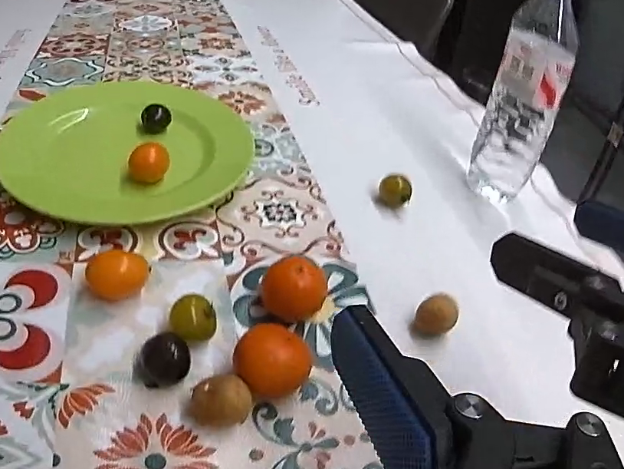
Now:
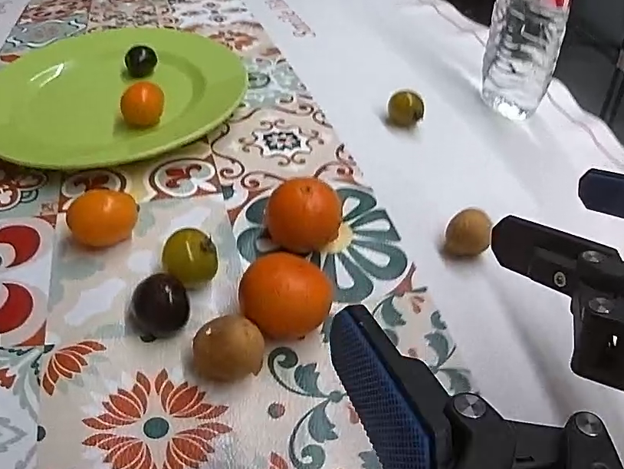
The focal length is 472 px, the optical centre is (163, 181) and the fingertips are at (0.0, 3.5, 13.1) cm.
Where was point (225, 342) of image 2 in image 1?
[219, 396]
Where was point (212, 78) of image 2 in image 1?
[221, 144]
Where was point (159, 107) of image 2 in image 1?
[170, 168]
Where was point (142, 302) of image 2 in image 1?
[149, 355]
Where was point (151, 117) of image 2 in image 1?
[162, 176]
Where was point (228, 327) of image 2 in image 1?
[223, 384]
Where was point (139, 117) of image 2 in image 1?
[152, 176]
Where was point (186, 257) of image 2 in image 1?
[190, 320]
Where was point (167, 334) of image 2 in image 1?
[168, 383]
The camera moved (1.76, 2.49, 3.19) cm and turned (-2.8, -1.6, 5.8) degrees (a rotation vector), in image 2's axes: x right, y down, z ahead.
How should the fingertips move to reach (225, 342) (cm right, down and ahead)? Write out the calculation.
In image 1: (219, 396)
Lens distortion: too large to triangulate
Depth by eye ≈ 17.5 cm
Right of the camera ≈ 2.4 cm
Down from the camera ≈ 6.3 cm
From the fingertips = (right, down, depth) - fingertips = (2.4, 6.3, 17.5) - (0.0, 3.5, 13.1) = (2.4, 2.8, 4.4) cm
If I closed now, would that point be between the fingertips? no
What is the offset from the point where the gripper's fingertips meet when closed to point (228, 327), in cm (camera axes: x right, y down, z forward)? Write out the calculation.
In image 1: (223, 384)
Lens distortion: too large to triangulate
Depth by eye ≈ 17.8 cm
Right of the camera ≈ 2.6 cm
Down from the camera ≈ 5.7 cm
From the fingertips = (right, down, depth) - fingertips = (2.6, 5.7, 17.8) - (0.0, 3.5, 13.1) = (2.6, 2.2, 4.7) cm
If I closed now, would that point be between the fingertips? no
